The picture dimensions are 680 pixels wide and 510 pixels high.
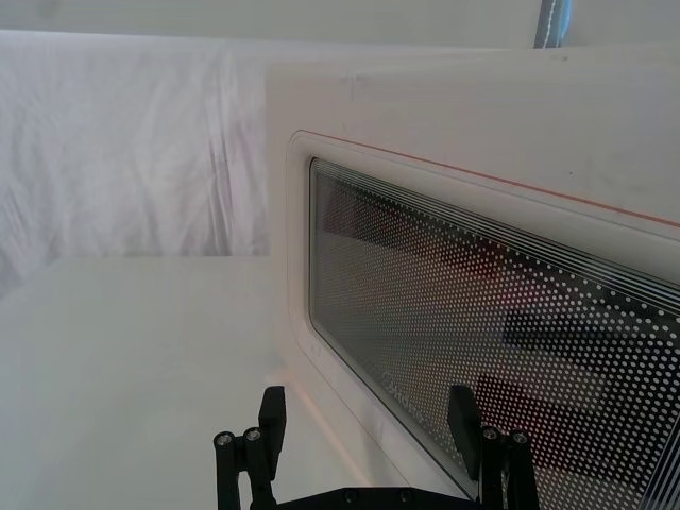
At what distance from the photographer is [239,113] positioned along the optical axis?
0.63m

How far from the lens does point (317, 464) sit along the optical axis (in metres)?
0.29

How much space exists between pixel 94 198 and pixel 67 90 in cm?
15.8

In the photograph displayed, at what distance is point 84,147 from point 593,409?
71.2 cm

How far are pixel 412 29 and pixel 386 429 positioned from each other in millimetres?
816

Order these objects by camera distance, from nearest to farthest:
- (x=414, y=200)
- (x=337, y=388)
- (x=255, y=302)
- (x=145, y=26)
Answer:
(x=414, y=200) < (x=337, y=388) < (x=255, y=302) < (x=145, y=26)

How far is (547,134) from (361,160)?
0.319 ft

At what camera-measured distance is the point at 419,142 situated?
17.6cm

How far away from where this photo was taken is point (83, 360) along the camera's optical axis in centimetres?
39.5

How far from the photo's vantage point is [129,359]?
39.8cm

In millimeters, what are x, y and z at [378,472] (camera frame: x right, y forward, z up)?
(22, 261, -135)

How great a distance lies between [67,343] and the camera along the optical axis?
1.373 ft

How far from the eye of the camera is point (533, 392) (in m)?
0.17

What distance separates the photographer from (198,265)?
0.60 metres

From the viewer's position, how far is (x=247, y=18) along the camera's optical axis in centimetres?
81.4

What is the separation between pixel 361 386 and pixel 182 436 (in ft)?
0.49

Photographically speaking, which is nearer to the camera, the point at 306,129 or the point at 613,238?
the point at 613,238

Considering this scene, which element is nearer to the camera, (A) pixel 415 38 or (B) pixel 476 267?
(B) pixel 476 267

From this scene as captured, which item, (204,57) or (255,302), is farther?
(204,57)

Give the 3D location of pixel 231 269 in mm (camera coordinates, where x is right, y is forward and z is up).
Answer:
(-158, 595, -19)

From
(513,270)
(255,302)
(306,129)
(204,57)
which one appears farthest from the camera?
(204,57)

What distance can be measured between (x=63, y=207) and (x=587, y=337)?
29.14 inches

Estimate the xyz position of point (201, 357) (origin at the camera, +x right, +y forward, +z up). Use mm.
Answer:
(-136, 404, -98)
